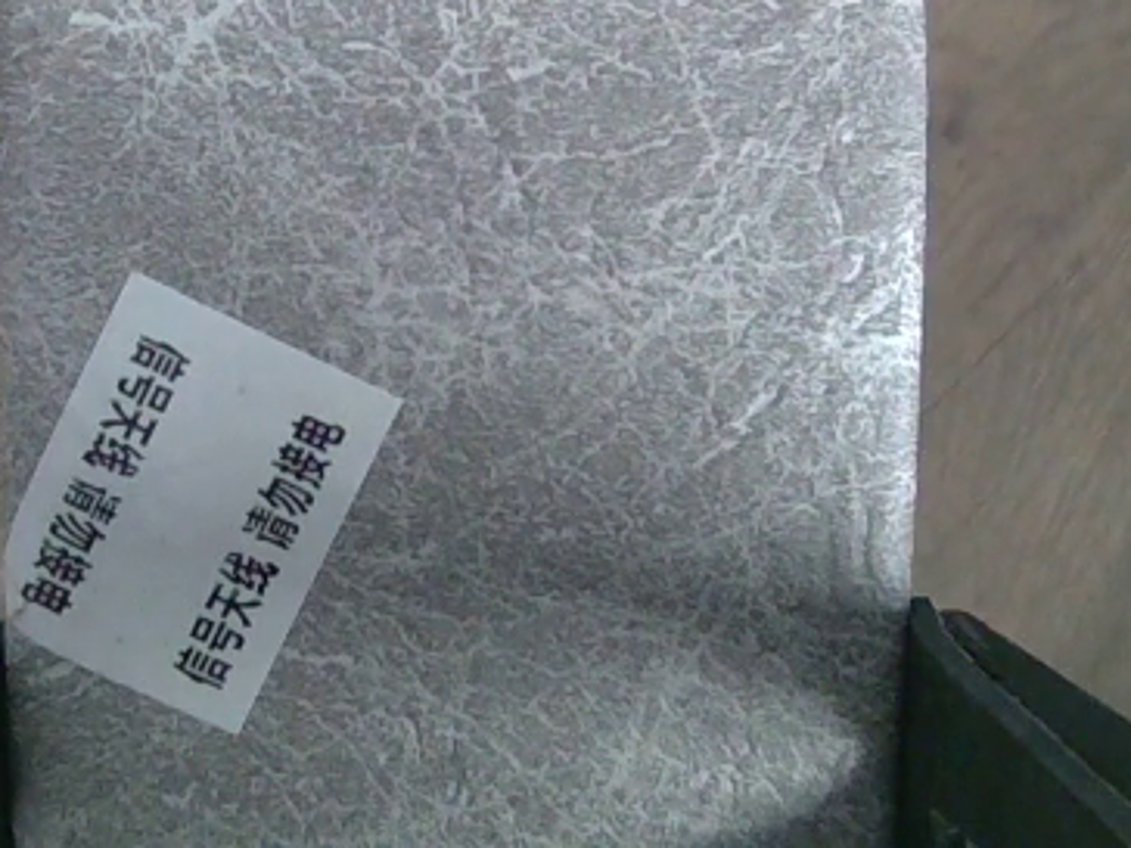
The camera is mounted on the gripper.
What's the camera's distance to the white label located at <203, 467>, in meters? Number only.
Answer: 0.081
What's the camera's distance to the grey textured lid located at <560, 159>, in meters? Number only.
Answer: 0.081
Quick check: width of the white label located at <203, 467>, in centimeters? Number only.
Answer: 2.0
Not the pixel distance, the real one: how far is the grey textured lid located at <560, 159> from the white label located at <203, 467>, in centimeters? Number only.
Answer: 3.1
